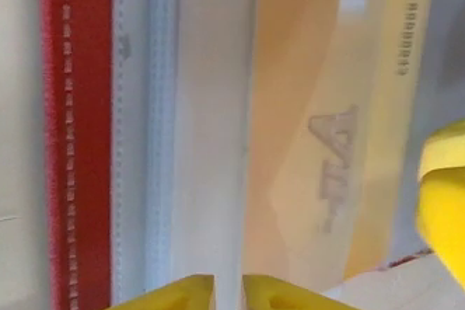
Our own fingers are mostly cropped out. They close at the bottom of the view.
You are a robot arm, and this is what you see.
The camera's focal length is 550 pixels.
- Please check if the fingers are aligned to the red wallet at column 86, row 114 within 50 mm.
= Yes.
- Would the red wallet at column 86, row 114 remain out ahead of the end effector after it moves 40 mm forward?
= No.
